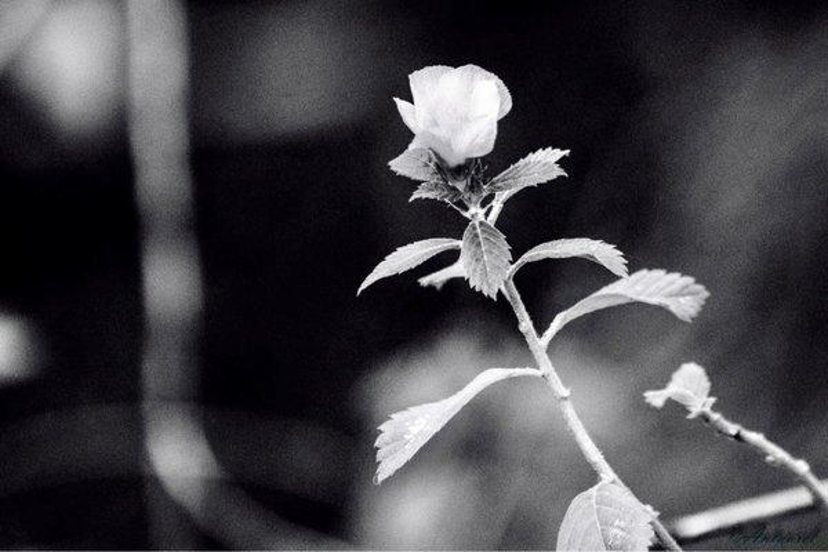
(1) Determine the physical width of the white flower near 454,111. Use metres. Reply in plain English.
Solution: The width across the white flower near 454,111 works out to 0.029 m.
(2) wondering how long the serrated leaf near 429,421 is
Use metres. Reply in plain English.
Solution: Along its longest axis, the serrated leaf near 429,421 measures 0.053 m.
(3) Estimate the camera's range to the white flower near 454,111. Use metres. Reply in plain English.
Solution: Looking through the camera, the white flower near 454,111 is about 0.322 m away.
